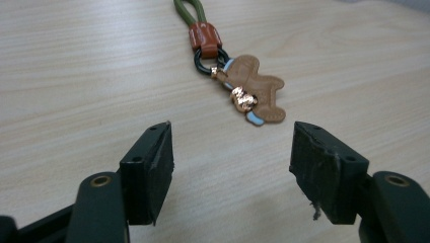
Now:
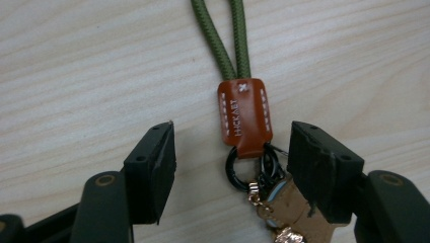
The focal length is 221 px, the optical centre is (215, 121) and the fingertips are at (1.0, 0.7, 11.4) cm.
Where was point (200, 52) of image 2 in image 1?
[179, 22]
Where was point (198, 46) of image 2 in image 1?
[177, 21]
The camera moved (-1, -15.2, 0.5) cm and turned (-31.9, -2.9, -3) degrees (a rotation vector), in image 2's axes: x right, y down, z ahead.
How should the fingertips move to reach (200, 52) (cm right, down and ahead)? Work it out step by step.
Match in image 1: (179, 22)
Lens distortion: small
Without the rotation = (179, 22) rotated by (31.9, 2.9, 3) degrees = (185, -208)
Shift in y = -208 - 52 = -260 px
Pixels from centre = -208 - 121 = -329 px
Depth = (focal length * move down - pixels from centre * move ahead) / shift = (221 * (-15.2) - (-329) * 0.5) / (-260) = (-3359.2 - (-164.5)) / (-260) = -3194.7 / (-260) = 12.3 cm
Right of the camera = (x - centre x) * depth / focal length = (200 - 215) * 12.3 / 221 = -0.8 cm
Down from the camera = (y - centre y) * depth / focal length = (52 - 121) * 12.3 / 221 = -3.8 cm
From the fingertips = (right, down, depth) - fingertips = (-0.8, -3.8, 12.3) - (1.0, 0.7, 11.4) = (-1.8, -4.5, 0.9) cm
Between the fingers? no
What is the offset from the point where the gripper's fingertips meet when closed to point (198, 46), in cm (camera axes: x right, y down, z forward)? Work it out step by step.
Match in image 1: (177, 21)
Lens distortion: small
Without the rotation = (177, 21) rotated by (31.9, 2.9, 3) degrees = (182, -210)
Shift in y = -210 - 46 = -256 px
Pixels from centre = -210 - 121 = -331 px
Depth = (focal length * move down - pixels from centre * move ahead) / shift = (221 * (-15.2) - (-331) * 0.5) / (-256) = (-3359.2 - (-165.5)) / (-256) = -3193.7 / (-256) = 12.5 cm
Right of the camera = (x - centre x) * depth / focal length = (198 - 215) * 12.5 / 221 = -1.0 cm
Down from the camera = (y - centre y) * depth / focal length = (46 - 121) * 12.5 / 221 = -4.2 cm
From the fingertips = (right, down, depth) - fingertips = (-1.0, -4.2, 12.5) - (1.0, 0.7, 11.4) = (-2.0, -4.9, 1.1) cm
Between the fingers? no
